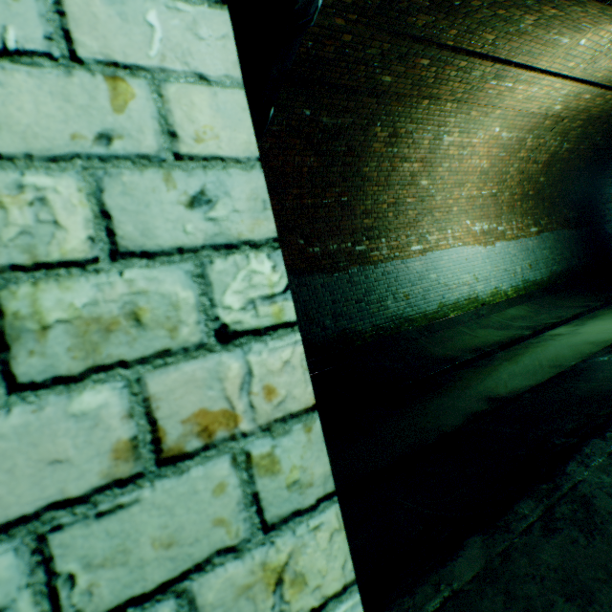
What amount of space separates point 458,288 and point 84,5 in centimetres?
849

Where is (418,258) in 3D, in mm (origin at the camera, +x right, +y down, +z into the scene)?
(2674, -1126, 7281)

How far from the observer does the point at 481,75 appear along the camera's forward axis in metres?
5.12

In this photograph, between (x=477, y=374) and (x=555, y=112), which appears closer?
(x=477, y=374)

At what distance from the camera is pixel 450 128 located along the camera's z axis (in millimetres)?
6461

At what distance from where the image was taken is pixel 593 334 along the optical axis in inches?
215

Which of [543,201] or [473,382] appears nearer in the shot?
[473,382]

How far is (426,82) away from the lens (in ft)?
16.3

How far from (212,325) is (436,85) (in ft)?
21.2

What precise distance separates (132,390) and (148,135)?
9.4 inches

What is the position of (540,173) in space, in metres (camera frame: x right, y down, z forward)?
(7.01, -3.95, 9.13)

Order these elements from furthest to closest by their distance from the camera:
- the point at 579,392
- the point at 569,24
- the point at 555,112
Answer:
the point at 555,112 > the point at 569,24 > the point at 579,392

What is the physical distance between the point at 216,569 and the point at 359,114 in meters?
6.25

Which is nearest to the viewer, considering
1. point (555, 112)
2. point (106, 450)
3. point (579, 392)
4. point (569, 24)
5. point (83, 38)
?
point (106, 450)

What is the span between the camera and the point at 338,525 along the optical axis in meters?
0.32

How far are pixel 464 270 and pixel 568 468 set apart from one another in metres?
7.27

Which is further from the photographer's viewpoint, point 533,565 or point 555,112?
point 555,112

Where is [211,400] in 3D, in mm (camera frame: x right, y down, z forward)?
(-88, 88, 287)

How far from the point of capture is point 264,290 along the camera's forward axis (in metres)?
0.32

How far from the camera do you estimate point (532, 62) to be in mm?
5270

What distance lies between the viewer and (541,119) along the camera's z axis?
7.36 metres

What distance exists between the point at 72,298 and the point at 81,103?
177 mm

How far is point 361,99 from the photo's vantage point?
5082 mm
